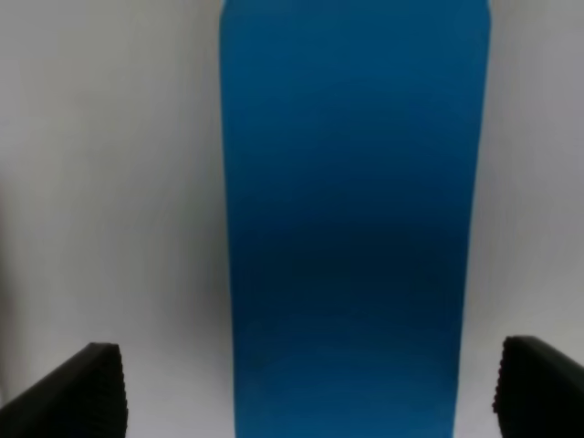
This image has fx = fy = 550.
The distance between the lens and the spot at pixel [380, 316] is 12.1 cm.
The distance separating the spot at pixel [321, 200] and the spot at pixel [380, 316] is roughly 3.0 cm.
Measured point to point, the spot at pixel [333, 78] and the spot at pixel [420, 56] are 1.6 cm apart.
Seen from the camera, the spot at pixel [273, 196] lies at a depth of 11.0 cm.
